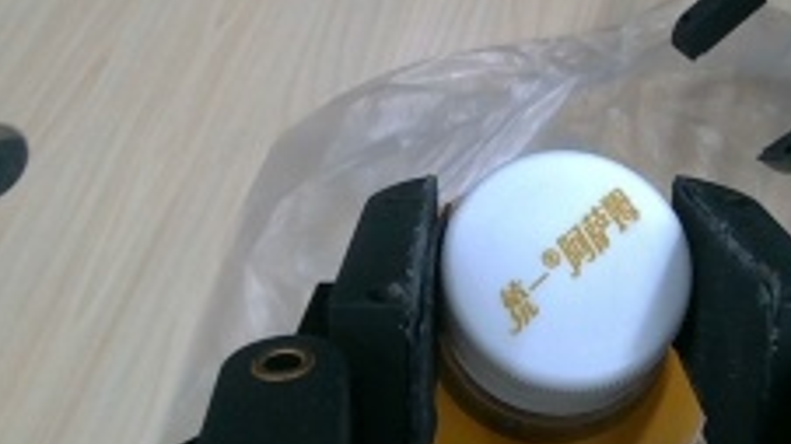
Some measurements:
**Would carrying the bottle to the plastic bag seen at (600,92) move it farther from the camera or closer to the camera?**
farther

**With the camera as the reference point, is the white cap seen at (565,260) farther or closer than the plastic bag seen at (600,92)?**
closer

**Which way, up or down in the image, would the plastic bag seen at (600,92) have to slide to end up at the white cap seen at (565,260)?**
down

**If the fingers spread to 0.013 meters, is the white cap seen at (565,260) too wide for them? True or false?**
true

**left or right: which way must the plastic bag seen at (600,92) shift to be centred horizontally in the frame?**
left

**Holding the camera still, in which sideways direction must the white cap seen at (565,260) be moved to be centred in the image?**
left

